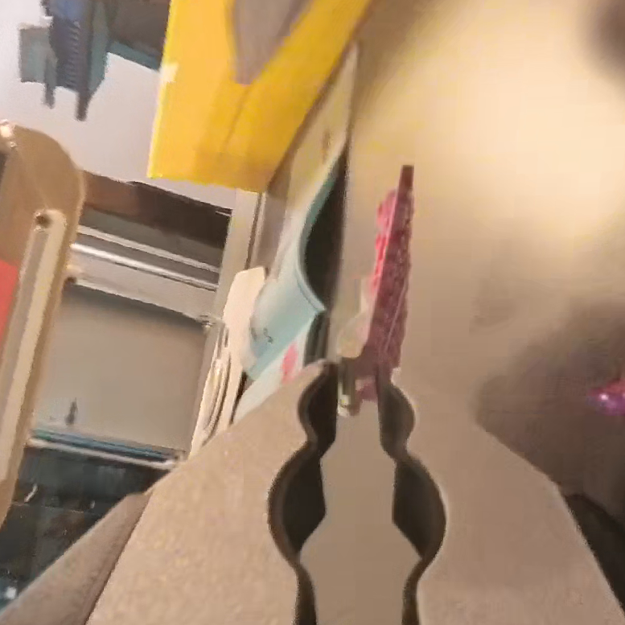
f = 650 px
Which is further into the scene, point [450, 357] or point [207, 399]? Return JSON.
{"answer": "point [207, 399]"}
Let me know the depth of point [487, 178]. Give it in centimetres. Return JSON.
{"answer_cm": 22.4}
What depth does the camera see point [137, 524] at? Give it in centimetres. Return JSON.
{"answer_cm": 8.9}
